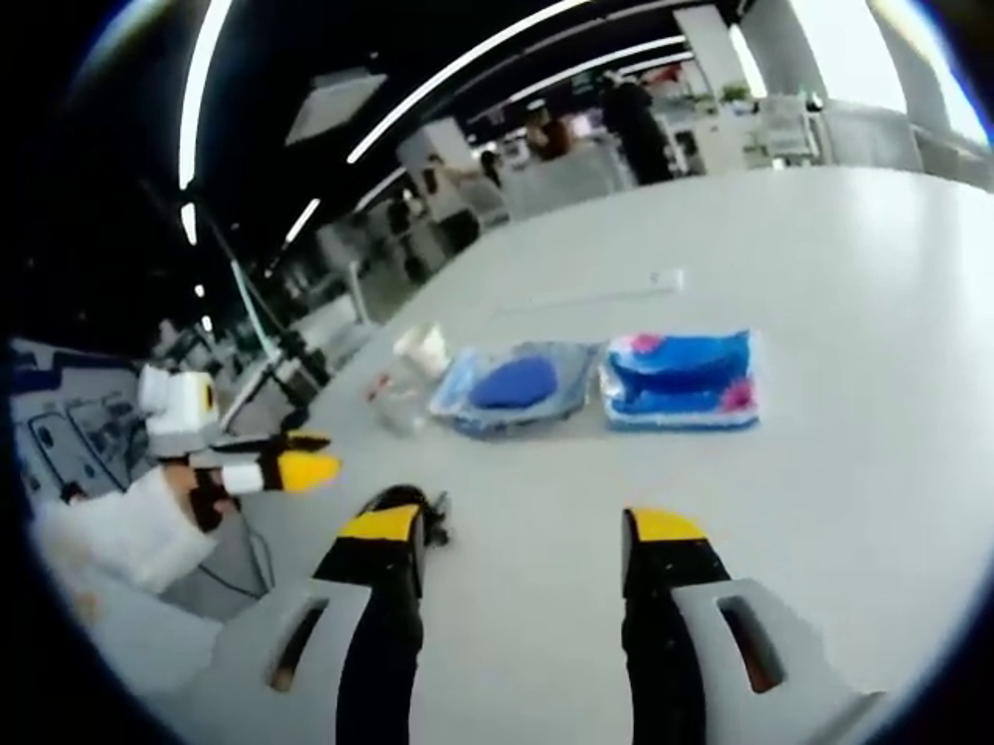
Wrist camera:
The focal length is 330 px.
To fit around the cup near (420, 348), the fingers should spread 5.6 centimetres.
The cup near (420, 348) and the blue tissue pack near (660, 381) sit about 27.1 centimetres from each other.
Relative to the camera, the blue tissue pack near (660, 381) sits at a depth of 25.6 centimetres.
